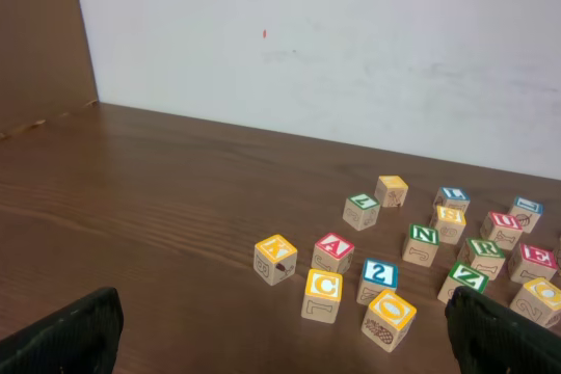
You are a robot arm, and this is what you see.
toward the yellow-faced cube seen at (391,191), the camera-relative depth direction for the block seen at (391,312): farther
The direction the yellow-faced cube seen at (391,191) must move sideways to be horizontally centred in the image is left.
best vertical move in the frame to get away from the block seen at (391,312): up
